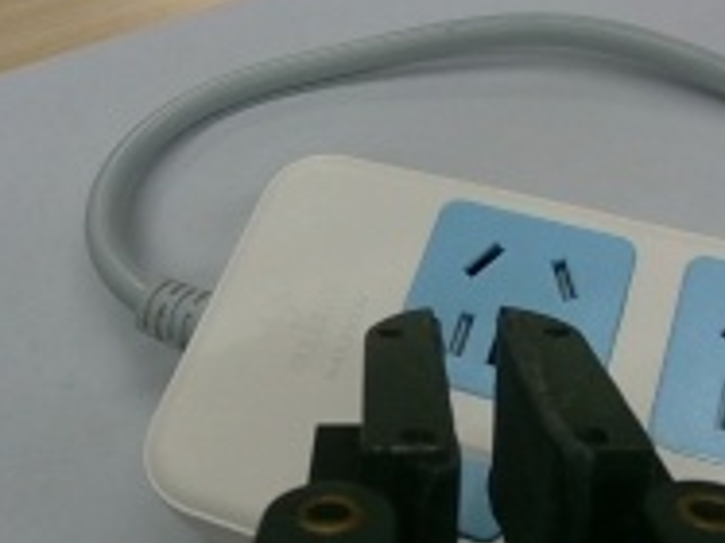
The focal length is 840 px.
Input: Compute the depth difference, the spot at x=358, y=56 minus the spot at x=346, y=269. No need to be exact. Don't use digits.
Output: two inches
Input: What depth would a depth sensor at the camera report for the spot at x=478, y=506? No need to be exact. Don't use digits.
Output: five inches
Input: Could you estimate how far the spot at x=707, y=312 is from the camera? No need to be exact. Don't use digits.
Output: five inches
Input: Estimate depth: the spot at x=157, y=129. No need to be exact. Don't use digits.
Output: eight inches
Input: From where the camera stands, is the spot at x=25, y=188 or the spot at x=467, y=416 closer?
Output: the spot at x=467, y=416
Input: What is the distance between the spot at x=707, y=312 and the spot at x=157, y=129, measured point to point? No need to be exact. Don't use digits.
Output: five inches
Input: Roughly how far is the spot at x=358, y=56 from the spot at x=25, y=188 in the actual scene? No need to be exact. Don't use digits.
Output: three inches
